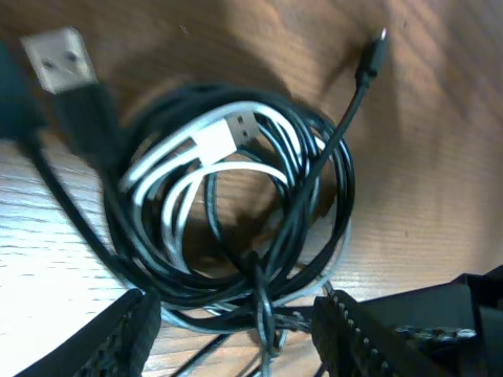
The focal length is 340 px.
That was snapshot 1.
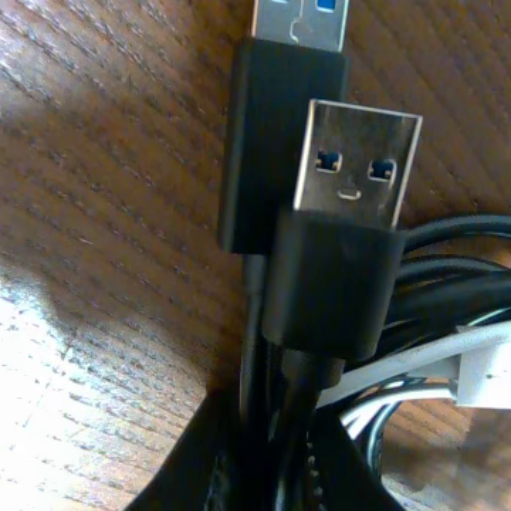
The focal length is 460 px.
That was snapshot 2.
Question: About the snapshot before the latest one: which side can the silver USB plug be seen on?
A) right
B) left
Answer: B)

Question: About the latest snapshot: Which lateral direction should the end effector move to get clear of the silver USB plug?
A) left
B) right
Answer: A)

